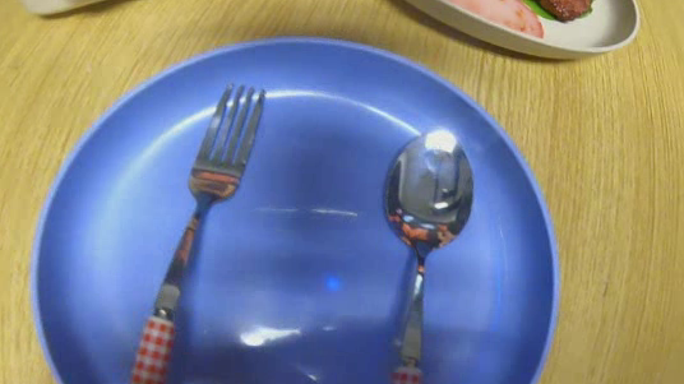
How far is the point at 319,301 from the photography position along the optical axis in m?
0.16

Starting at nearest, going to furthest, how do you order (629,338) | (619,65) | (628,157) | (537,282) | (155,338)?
(155,338)
(537,282)
(629,338)
(628,157)
(619,65)

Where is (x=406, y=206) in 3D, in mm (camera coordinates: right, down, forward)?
(26, 6, 168)

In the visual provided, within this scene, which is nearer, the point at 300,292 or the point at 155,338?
the point at 155,338

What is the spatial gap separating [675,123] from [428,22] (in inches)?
7.43

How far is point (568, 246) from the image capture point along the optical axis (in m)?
0.18

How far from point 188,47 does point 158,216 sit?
0.10m

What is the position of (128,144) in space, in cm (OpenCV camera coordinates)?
(-8.8, -2.7, 15.8)

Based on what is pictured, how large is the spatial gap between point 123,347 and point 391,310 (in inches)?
4.49

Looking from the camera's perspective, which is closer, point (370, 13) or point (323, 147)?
point (323, 147)

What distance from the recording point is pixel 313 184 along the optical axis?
0.17m

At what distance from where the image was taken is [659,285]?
187 mm

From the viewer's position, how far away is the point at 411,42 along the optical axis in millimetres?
206

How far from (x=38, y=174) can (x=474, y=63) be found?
22.7 cm

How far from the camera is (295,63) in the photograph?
0.17m

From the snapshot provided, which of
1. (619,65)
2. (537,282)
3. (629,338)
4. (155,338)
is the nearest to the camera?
(155,338)

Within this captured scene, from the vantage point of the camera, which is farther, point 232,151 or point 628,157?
point 628,157

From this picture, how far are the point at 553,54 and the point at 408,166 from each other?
0.12m

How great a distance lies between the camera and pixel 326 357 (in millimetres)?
154

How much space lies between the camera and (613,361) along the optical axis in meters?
0.17

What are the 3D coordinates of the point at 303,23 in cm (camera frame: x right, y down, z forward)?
(-2.2, -10.2, 20.2)

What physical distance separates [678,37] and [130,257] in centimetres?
44.1

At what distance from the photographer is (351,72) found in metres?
0.17
